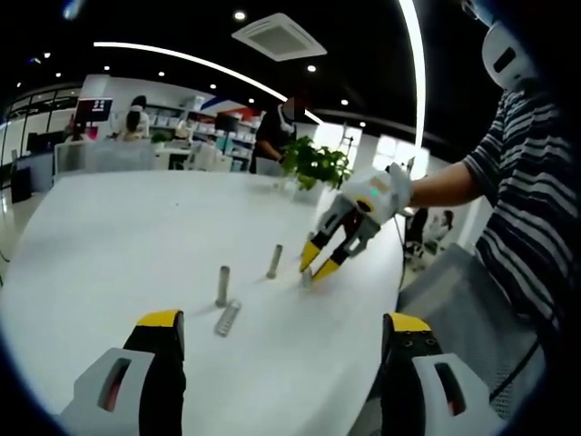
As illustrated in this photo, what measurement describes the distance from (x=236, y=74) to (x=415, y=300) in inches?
196.71

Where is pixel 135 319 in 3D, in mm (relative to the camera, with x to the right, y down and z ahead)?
(-172, 107, 149)

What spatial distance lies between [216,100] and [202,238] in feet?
18.242

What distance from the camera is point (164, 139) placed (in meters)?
2.810

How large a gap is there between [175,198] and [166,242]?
29.6 centimetres

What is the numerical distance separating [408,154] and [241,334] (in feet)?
17.226

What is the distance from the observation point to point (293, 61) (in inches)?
105.58

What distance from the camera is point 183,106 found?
3.761 metres

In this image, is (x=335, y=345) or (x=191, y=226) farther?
(x=191, y=226)

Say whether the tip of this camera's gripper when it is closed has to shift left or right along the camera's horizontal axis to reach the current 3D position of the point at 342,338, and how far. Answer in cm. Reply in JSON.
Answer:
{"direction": "right", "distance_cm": 7.1}

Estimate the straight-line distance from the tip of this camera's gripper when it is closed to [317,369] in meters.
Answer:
0.114

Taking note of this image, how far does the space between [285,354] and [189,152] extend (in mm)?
3087

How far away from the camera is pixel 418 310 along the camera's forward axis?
27.8 centimetres

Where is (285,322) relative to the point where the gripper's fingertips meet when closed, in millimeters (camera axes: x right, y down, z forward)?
(-5, 66, 112)

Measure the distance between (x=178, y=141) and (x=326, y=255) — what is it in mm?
3666

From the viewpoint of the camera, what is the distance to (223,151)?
395.0cm

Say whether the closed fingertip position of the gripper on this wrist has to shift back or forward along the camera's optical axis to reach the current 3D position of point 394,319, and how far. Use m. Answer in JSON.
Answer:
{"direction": "back", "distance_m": 0.026}

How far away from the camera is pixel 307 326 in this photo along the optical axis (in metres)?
0.228

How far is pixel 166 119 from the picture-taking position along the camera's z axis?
3557 millimetres

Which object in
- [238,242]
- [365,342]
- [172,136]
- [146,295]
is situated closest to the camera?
[146,295]

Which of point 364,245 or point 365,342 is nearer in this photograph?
point 365,342

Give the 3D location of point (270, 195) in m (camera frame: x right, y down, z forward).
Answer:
(-0.080, -0.143, 0.913)

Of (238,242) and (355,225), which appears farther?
(238,242)

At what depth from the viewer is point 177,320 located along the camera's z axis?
8.6cm

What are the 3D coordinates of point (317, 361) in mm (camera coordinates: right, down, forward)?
(34, 153, 175)

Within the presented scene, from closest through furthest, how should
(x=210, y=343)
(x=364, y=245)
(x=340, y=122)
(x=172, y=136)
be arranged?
(x=210, y=343)
(x=364, y=245)
(x=172, y=136)
(x=340, y=122)

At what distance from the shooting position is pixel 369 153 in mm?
4514
